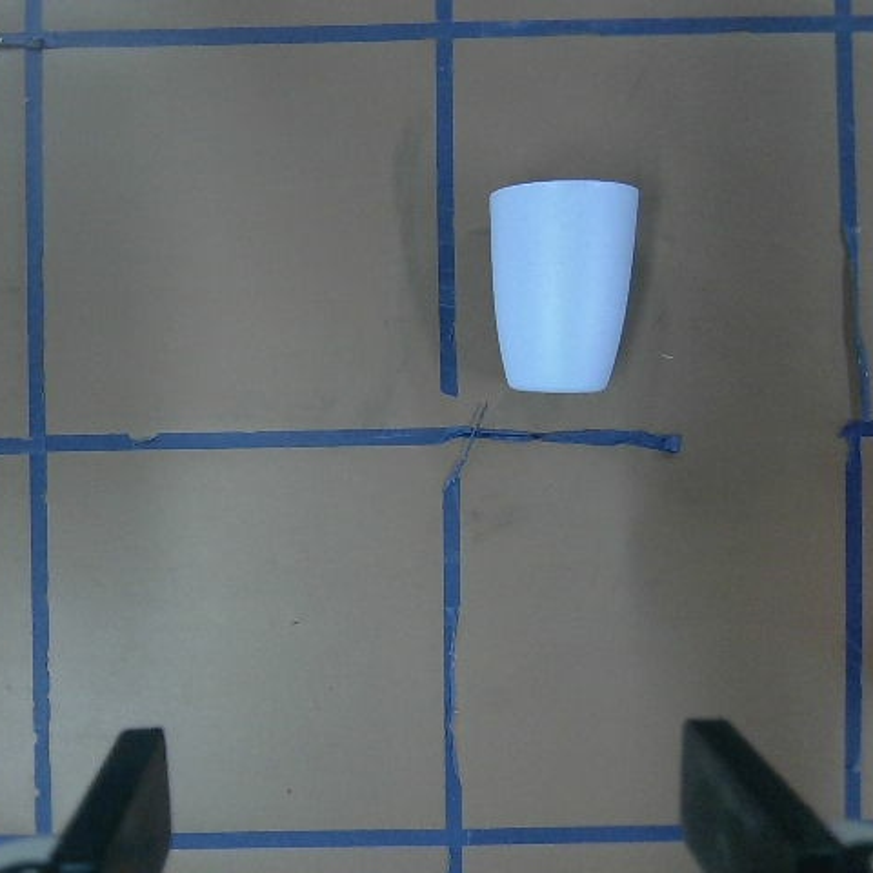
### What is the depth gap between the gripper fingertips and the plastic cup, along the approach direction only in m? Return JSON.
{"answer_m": 0.287}

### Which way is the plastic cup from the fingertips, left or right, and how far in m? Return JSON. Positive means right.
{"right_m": 0.090}

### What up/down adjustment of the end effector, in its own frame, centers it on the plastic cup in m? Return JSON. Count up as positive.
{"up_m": 0.133}

